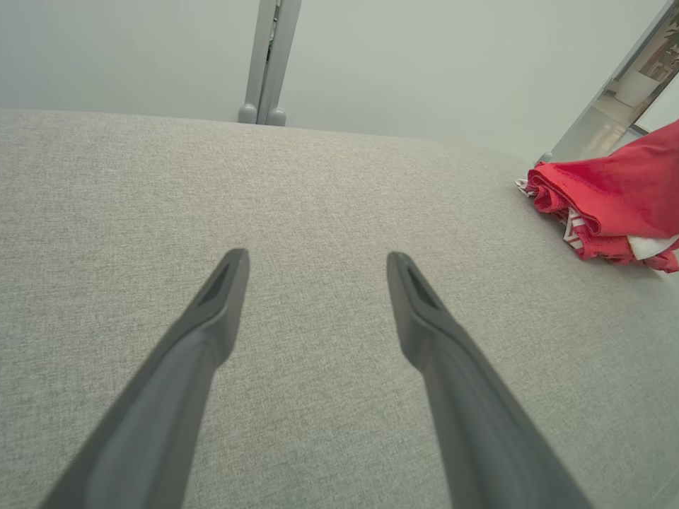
Q: Point to the garment, then give the depth in cm.
A: column 633, row 190, 43.3 cm
Q: between the spot at pixel column 399, row 177 and the spot at pixel column 179, row 440 which is further from camera
A: spot at pixel column 399, row 177
Q: Need depth of the spot at pixel column 360, row 114 from the camera. (in cm)
A: 84.2
Q: Can you see the grey post? Reply YES or NO.
A: YES
